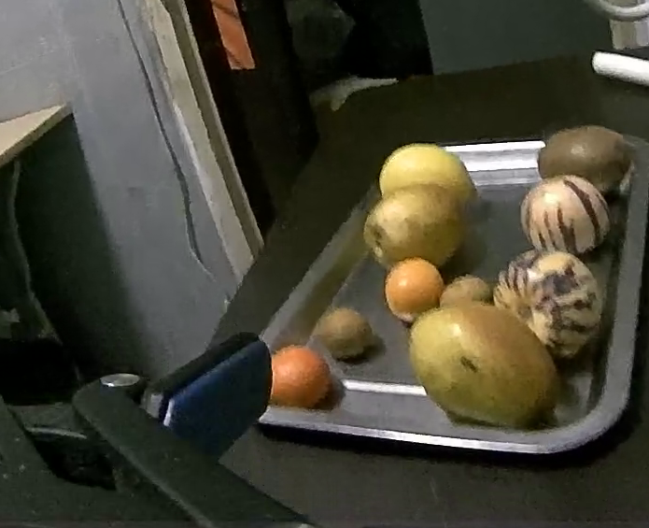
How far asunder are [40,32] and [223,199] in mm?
454

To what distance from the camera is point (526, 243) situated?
0.440 m

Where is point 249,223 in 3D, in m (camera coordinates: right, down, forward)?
(-0.140, -0.072, 1.303)

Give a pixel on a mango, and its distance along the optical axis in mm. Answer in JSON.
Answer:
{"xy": [485, 364], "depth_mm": 291}

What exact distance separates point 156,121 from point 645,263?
964mm

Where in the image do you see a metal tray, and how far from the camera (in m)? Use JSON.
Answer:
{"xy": [629, 276], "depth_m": 0.355}

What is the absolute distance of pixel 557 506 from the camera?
27.0 centimetres

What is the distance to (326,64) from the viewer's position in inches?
76.11

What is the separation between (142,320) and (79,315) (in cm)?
16.0

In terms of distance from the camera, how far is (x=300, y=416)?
34.6 cm

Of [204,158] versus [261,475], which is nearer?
[261,475]

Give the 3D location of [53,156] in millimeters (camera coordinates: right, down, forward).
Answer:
(-530, -186, 1268)

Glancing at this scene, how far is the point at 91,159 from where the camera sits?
4.107 ft

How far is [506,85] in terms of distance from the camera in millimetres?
678

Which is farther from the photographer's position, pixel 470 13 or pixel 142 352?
pixel 142 352

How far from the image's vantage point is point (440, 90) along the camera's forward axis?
72.3 centimetres

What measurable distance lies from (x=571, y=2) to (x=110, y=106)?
0.906 metres

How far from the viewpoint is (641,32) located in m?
0.909

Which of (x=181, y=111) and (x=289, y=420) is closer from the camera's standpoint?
(x=289, y=420)
